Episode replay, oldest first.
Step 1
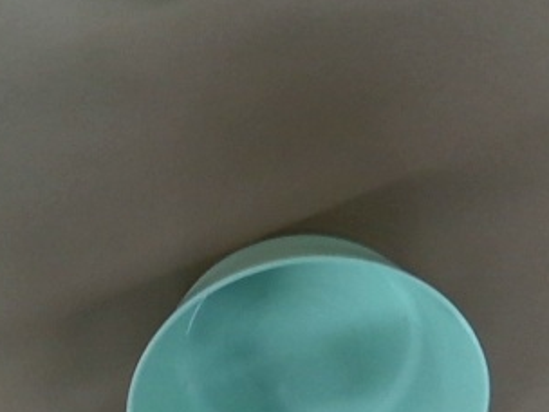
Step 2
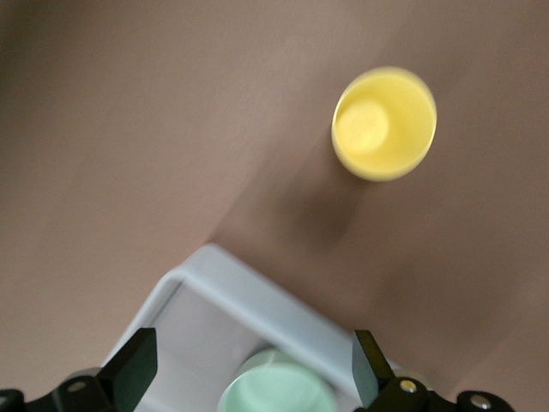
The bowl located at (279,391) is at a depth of 15.7 inches.
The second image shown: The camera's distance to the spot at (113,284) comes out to 14.6 inches.
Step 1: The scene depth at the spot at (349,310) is 10.3 inches.
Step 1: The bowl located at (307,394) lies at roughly 10.9 inches from the camera.
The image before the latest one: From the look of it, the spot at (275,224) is 9.7 inches from the camera.
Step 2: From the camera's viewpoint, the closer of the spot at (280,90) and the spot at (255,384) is the spot at (280,90).
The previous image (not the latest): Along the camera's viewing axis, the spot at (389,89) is 9.2 inches out.
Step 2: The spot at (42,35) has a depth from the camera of 12.4 inches.
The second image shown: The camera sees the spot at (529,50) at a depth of 12.0 inches.
